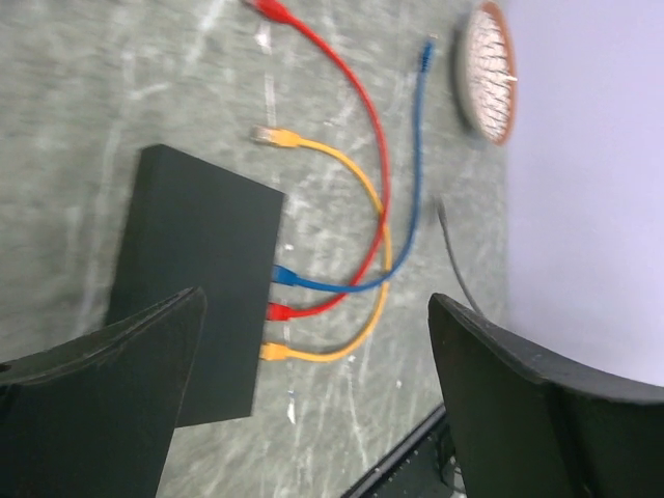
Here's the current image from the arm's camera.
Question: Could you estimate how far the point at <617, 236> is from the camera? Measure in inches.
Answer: 27.9

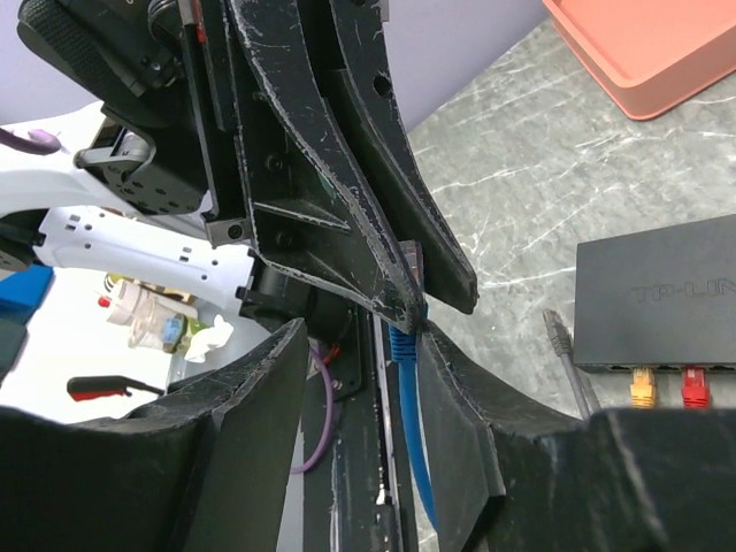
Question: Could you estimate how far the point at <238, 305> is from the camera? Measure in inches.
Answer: 18.5

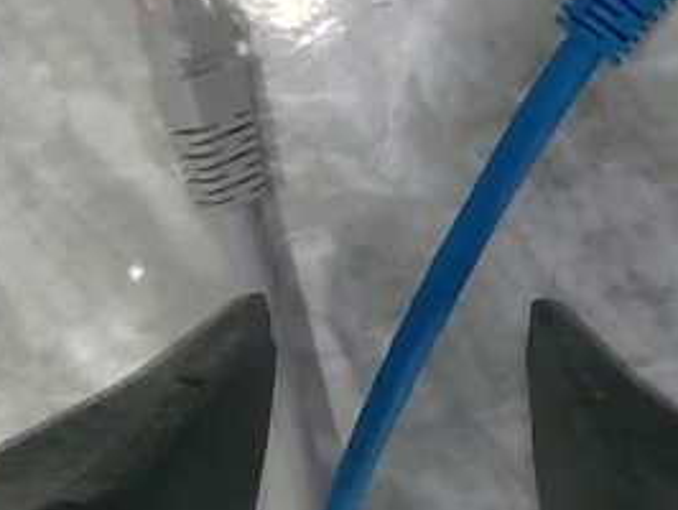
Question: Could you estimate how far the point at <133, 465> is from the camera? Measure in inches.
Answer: 3.5

